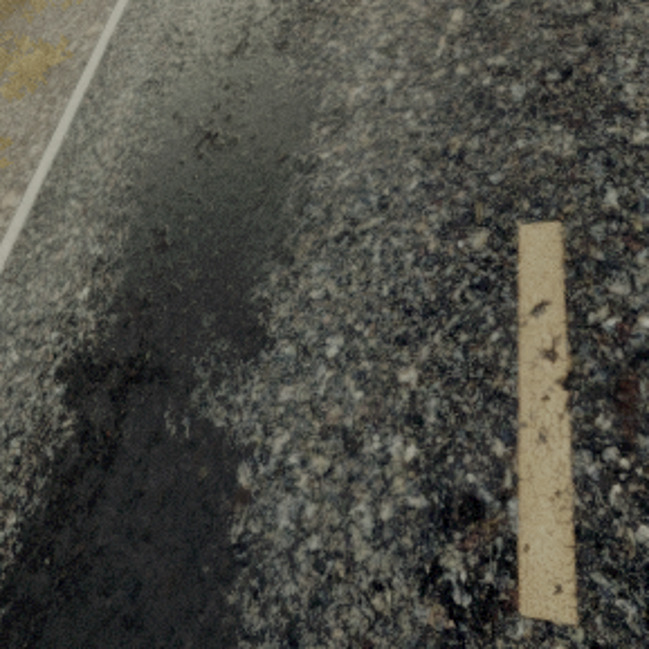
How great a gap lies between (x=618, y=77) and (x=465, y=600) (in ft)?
7.72

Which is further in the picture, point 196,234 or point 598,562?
point 196,234

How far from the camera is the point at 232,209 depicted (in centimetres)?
403

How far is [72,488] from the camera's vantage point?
3623 mm

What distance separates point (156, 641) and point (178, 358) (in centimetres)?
122

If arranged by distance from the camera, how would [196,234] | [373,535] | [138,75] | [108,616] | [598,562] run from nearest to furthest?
[598,562] < [373,535] < [108,616] < [196,234] < [138,75]

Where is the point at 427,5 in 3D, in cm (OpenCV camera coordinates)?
(63, -193, 413)

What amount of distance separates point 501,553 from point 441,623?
1.00 feet

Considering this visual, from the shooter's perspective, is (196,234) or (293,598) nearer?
(293,598)

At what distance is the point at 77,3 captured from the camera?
656 centimetres

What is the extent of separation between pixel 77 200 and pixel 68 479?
6.54 feet

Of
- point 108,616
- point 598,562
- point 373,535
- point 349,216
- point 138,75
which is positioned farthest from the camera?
point 138,75

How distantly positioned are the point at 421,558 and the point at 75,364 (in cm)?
218

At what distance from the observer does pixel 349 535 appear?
9.69 feet

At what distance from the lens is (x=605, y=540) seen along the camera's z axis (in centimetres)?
262

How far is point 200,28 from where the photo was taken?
16.8 ft

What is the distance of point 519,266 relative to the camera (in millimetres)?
3149

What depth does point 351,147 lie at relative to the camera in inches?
152

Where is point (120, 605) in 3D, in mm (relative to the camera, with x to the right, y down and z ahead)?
(-872, 1133, 3229)

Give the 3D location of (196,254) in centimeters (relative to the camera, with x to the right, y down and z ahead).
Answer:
(-73, -40, 399)

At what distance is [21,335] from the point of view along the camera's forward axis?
4.35 metres

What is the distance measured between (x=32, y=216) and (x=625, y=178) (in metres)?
3.84

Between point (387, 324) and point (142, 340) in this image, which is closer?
point (387, 324)
